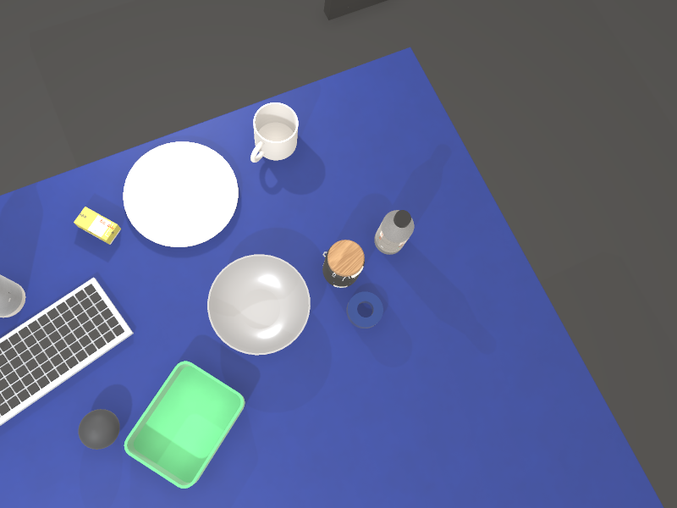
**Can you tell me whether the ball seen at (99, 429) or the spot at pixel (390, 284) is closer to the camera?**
The ball seen at (99, 429).

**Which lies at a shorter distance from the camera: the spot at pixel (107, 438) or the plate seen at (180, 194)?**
The spot at pixel (107, 438).

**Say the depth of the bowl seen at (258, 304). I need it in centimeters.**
114.8 cm.

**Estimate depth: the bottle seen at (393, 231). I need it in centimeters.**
110.0 cm.

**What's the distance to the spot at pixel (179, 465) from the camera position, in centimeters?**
105.9 cm.

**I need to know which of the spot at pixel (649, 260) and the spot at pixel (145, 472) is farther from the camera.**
The spot at pixel (649, 260).

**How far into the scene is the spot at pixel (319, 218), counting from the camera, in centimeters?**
121.1 cm.

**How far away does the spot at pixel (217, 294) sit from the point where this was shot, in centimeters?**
111.4 cm.

